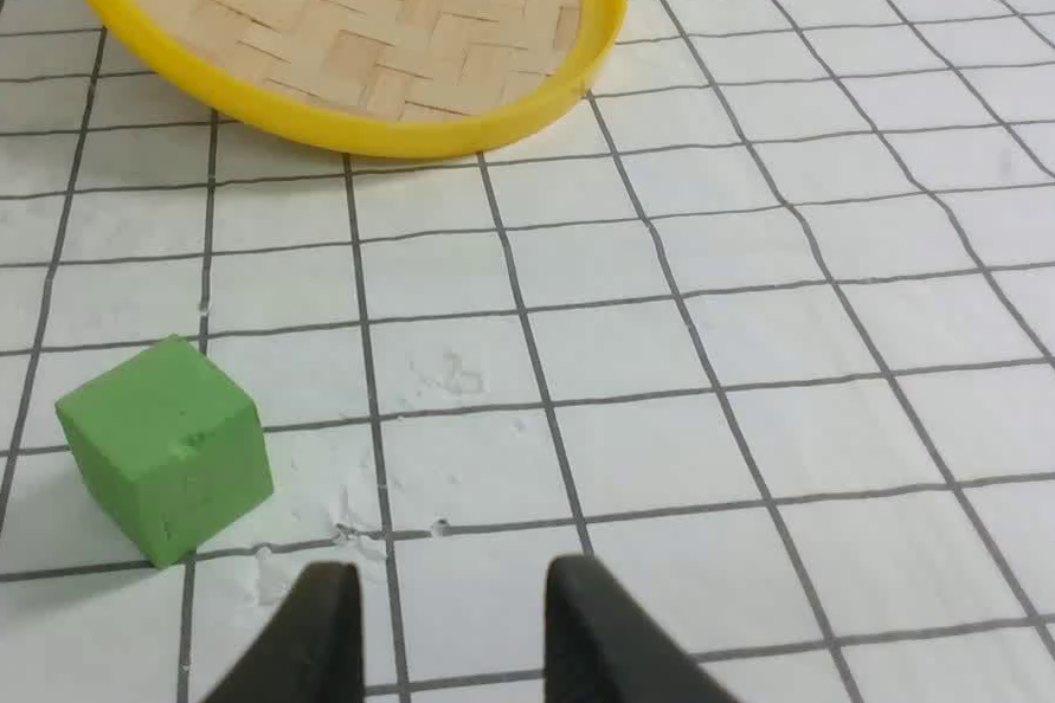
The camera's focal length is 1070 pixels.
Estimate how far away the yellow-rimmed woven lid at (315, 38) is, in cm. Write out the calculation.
Real size ≈ 18.7 cm
Opposite edges: (118, 38), (616, 38)
Apparent size = 616 − 118 = 498 px
Depth = focal length × real size / apparent size = 1070 × 18.7 / 498 = 40.2 cm
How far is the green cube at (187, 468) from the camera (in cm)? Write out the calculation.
Real size ≈ 4.7 cm
Opposite edges: (114, 367), (229, 525)
Apparent size = √((229 − 114)² + (525 − 367)²) = 195 px
Depth = focal length × real size / apparent size = 1070 × 4.7 / 195 = 25.8 cm
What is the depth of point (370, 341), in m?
0.314
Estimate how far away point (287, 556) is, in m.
0.259
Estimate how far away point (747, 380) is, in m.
0.299
